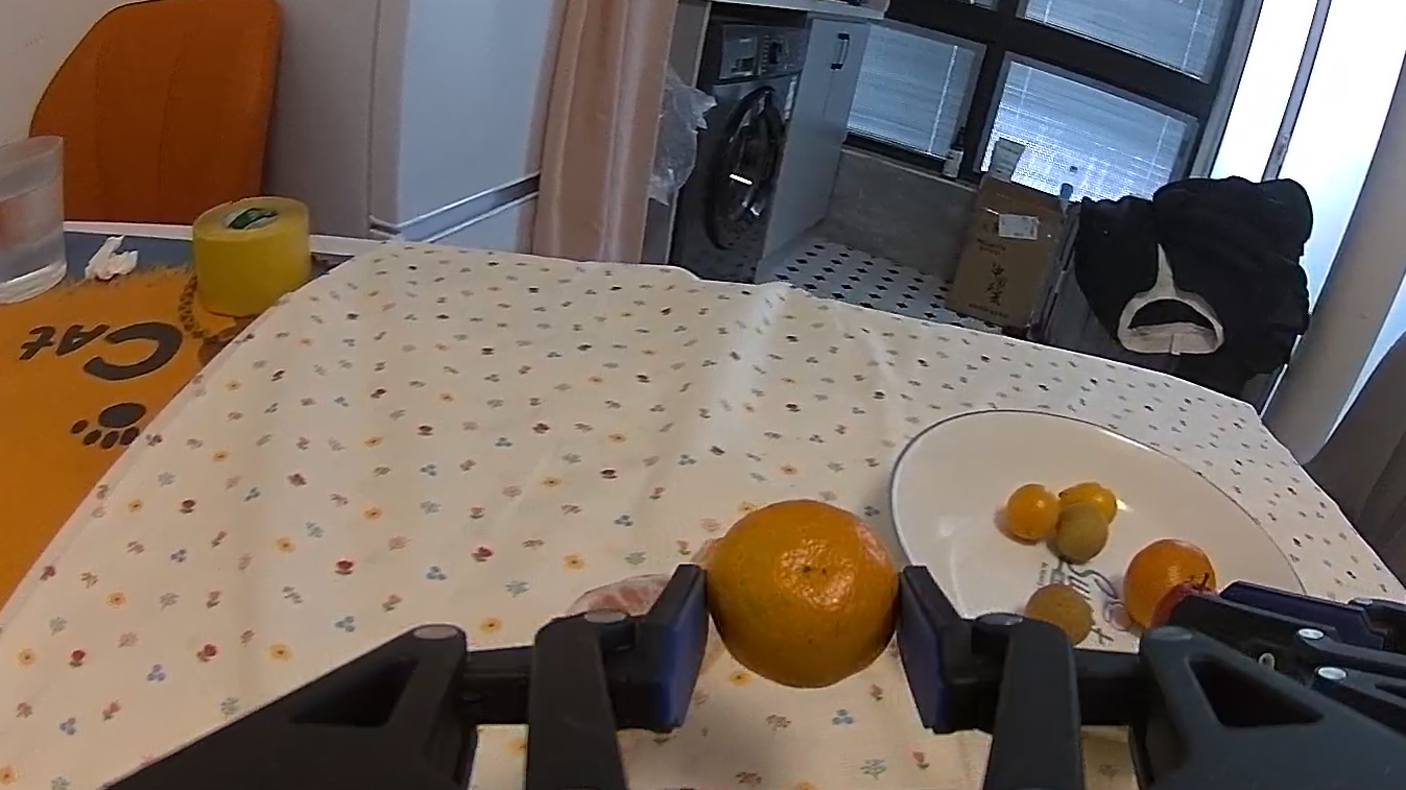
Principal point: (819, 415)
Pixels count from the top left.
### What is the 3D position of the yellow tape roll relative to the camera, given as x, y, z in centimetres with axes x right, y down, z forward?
-32.2, -9.2, 36.4

